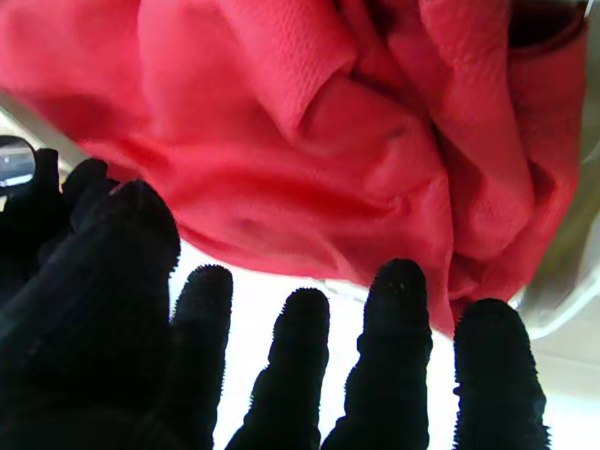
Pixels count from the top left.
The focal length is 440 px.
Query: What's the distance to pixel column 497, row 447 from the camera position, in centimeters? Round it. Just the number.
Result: 10
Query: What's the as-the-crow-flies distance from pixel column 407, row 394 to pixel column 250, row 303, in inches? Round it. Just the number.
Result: 10
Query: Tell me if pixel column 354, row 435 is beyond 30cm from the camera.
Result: No.
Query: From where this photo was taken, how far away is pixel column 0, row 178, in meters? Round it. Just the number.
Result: 0.13
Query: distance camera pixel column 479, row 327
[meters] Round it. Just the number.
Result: 0.12
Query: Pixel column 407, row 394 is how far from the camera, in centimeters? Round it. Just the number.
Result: 11
